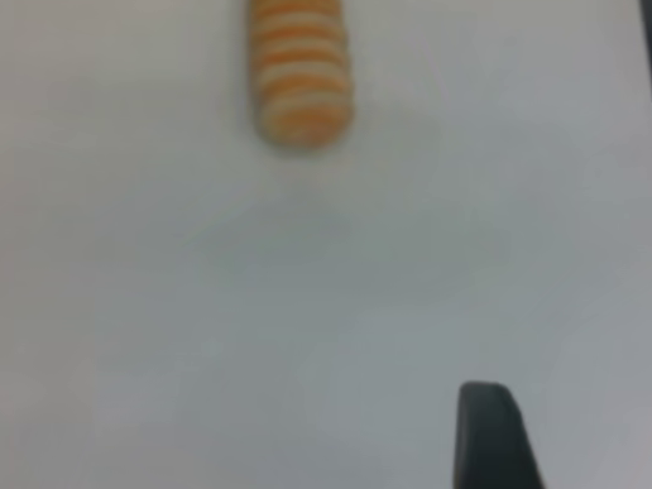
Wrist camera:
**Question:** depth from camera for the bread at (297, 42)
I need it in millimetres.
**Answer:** 463 mm from the camera.

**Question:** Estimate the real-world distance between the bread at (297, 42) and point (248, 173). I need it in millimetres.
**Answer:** Estimated: 84 mm.

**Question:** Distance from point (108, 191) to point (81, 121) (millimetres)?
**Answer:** Close to 49 mm.

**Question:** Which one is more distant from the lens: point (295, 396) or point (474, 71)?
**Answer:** Probably point (474, 71).

